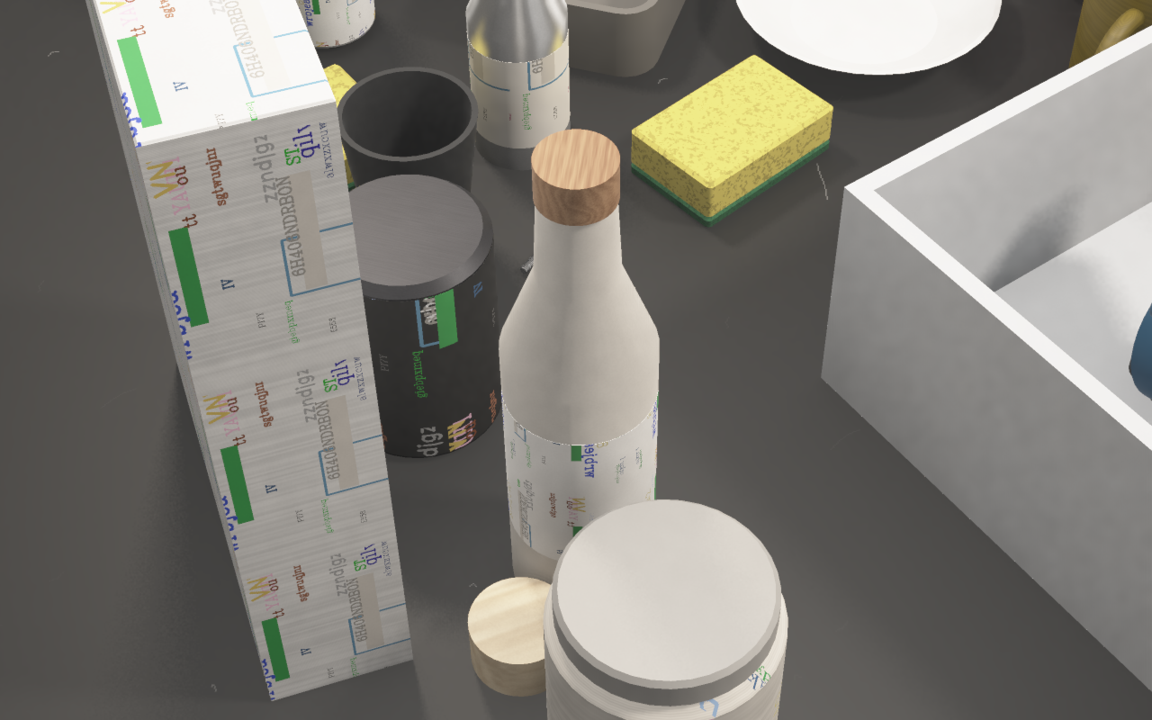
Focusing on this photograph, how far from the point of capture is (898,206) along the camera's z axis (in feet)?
2.696

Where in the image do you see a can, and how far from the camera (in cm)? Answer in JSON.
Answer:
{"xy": [428, 311], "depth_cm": 79.1}

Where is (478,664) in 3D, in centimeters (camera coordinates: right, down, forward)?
(-3.9, 12.3, 78.0)

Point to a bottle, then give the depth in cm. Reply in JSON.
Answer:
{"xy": [576, 361], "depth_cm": 69.4}

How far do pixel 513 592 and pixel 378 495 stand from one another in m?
0.101

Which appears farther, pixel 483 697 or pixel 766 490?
pixel 766 490

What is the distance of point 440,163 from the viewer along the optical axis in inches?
34.76

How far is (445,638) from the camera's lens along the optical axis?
0.801 m

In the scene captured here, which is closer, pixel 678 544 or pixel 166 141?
pixel 166 141

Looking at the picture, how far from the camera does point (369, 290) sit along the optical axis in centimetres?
78.4

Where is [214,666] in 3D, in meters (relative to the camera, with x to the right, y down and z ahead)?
(-0.148, 0.125, 0.793)

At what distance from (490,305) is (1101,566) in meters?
0.271

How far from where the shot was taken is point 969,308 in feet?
2.513

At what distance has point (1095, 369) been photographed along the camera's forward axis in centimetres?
89.0

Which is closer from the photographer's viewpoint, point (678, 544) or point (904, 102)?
point (678, 544)

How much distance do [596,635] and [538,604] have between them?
10.9 centimetres

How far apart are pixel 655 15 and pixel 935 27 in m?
0.158

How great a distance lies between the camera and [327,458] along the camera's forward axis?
26.94 inches

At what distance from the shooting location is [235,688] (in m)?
0.786
